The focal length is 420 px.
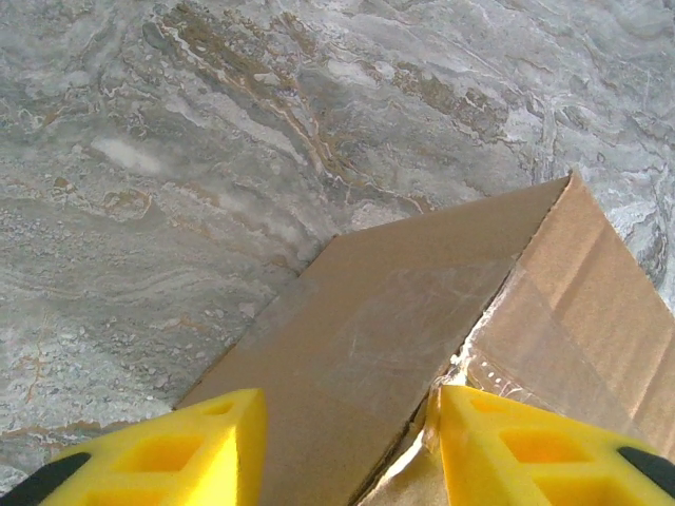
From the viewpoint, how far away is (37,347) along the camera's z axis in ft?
0.62

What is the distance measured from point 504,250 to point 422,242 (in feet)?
0.15

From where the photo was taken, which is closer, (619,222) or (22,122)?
(22,122)

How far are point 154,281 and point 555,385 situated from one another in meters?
0.19

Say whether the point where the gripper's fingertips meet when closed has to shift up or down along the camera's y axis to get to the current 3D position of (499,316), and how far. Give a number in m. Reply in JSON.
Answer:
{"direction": "up", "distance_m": 0.020}

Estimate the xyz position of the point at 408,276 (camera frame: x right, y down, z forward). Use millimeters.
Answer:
(23, 8, 142)

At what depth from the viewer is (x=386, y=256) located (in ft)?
0.56

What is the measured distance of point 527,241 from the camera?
11.0 centimetres

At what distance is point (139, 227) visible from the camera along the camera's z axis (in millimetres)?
215

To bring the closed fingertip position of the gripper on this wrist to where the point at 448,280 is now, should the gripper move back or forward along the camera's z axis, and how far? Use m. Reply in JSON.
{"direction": "forward", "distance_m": 0.028}

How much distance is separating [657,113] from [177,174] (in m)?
0.55

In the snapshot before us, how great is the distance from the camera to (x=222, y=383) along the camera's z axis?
0.617 feet

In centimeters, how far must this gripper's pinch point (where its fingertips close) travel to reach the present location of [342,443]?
1.1

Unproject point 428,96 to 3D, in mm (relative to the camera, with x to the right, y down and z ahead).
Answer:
(67, -122, 320)

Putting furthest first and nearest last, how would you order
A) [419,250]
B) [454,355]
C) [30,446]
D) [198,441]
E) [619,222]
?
[619,222], [30,446], [419,250], [454,355], [198,441]

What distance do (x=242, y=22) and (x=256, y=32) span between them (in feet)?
0.03

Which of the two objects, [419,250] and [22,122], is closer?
[419,250]

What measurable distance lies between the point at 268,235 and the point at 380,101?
0.432 ft

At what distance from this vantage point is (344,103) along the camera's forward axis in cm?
28.3

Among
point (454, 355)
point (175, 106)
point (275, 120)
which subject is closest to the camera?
point (454, 355)

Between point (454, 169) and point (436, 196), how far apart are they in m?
0.03

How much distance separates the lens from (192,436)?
0.07m

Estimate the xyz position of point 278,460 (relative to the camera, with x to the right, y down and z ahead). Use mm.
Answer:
(-17, 56, 111)

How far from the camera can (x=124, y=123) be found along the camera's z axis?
0.22 metres

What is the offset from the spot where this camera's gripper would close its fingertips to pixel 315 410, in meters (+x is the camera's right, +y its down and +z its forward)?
(-0.009, 0.009, 0.023)

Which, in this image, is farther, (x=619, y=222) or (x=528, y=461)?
(x=619, y=222)

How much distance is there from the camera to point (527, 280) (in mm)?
107
